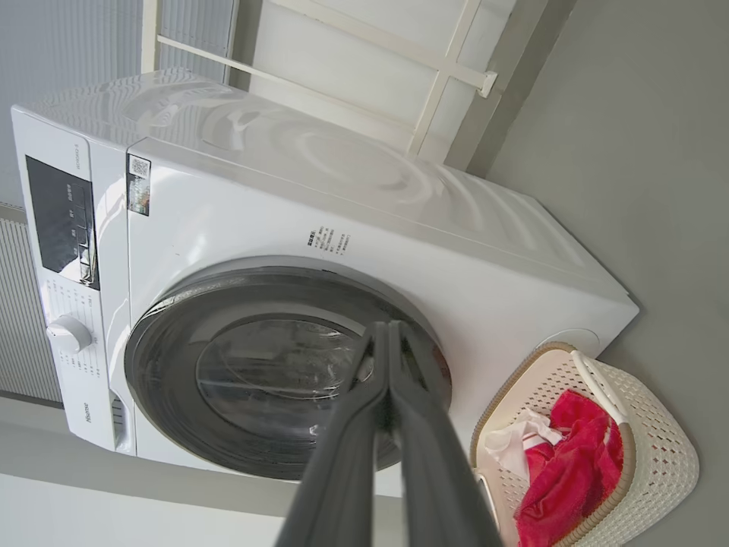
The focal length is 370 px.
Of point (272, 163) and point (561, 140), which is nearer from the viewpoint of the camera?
point (272, 163)

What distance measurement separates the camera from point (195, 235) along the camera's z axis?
1.518 feet

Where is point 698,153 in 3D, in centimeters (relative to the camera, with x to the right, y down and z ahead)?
(49.2, -17.8, 53.3)

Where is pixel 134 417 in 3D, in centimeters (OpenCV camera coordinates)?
(-40.8, 25.4, 64.1)

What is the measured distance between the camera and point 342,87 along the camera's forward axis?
1.328 m

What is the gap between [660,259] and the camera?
1.785 feet

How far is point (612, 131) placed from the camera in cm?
72.8

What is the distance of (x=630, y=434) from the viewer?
358 mm

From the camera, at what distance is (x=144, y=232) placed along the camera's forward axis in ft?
1.518

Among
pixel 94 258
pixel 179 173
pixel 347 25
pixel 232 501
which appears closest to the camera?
pixel 179 173

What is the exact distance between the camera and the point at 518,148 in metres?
1.085

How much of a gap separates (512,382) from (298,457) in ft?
1.350

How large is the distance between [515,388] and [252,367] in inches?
17.08

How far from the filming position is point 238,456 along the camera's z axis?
658 mm

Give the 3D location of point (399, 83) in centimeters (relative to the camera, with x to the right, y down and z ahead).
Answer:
(11.9, -64.8, 131.5)

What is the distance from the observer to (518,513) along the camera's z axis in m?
0.437

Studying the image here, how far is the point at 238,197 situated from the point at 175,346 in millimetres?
238

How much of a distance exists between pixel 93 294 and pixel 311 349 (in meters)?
0.311

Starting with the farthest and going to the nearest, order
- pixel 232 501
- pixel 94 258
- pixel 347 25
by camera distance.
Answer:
pixel 232 501 > pixel 347 25 > pixel 94 258

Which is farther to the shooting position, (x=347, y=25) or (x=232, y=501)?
(x=232, y=501)

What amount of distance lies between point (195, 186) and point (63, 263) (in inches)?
8.90

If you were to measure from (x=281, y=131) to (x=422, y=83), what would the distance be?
0.823 meters
